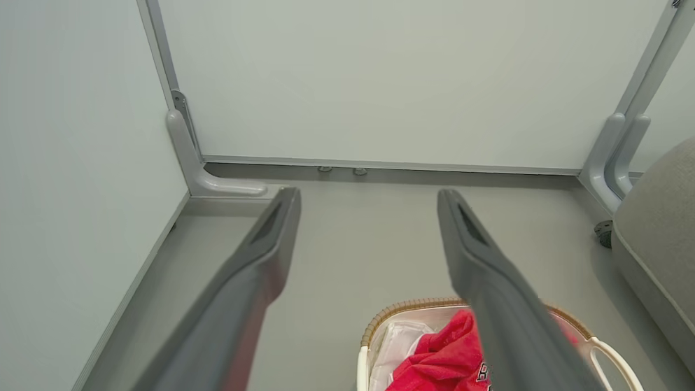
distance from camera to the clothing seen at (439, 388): 42.3 cm
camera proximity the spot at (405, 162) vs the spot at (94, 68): the spot at (94, 68)
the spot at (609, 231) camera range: 70.8 cm
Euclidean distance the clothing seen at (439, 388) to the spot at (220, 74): 65.5 cm
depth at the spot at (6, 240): 31.8 cm
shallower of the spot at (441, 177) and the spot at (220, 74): the spot at (220, 74)
